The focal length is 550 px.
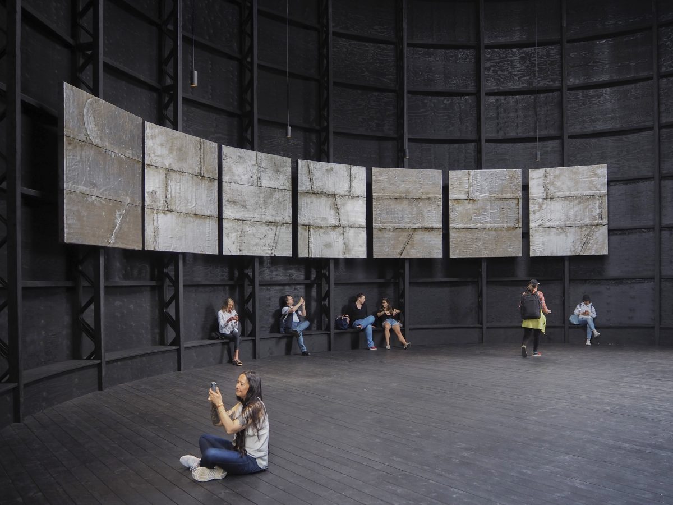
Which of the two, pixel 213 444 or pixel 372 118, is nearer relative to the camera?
pixel 213 444

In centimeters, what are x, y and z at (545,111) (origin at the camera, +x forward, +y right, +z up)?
(1468, 558, 377)

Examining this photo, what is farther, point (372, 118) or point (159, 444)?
point (372, 118)

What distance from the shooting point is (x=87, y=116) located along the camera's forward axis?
7816 millimetres

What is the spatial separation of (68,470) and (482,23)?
46.6 ft

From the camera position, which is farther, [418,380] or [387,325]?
[387,325]

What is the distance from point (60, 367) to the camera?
302 inches

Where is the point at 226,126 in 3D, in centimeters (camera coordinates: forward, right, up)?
(1214, -242, 278)

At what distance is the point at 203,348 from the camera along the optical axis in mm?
10891

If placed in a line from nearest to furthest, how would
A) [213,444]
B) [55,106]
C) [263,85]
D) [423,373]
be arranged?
[213,444], [55,106], [423,373], [263,85]

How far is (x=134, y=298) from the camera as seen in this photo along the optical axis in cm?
980

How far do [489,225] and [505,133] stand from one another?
2718 millimetres

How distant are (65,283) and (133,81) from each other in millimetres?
4070

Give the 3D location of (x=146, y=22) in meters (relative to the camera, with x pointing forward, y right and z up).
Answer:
(10.38, -3.59, 4.33)

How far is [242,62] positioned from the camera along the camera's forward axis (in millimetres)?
12375

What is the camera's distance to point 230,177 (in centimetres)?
1119

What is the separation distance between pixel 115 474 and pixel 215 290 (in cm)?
703

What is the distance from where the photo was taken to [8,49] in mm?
6539

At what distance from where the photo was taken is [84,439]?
5859 mm

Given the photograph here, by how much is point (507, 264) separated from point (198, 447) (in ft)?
36.0

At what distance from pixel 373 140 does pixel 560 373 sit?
25.0 feet

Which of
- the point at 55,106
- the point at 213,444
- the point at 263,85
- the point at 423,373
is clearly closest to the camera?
the point at 213,444

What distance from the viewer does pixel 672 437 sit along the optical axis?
5.78m
